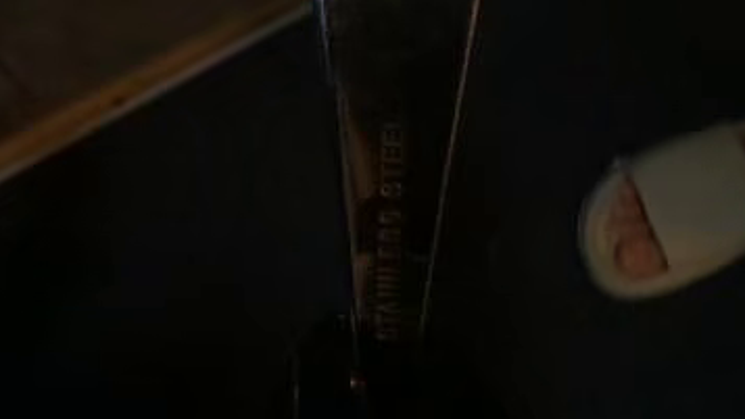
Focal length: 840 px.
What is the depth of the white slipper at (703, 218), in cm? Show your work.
Real size ≈ 10.9 cm
Endpoints: (671, 139), (723, 267)
Size in pixels = sqrt((723 - 671)^2 + (267 - 139)^2) = 138 px
Depth = focal length * real size / size in pixels = 840 * 10.9 / 138 = 66.3 cm
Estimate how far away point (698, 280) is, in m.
0.672
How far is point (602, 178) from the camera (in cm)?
69.7
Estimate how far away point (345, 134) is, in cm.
7.7
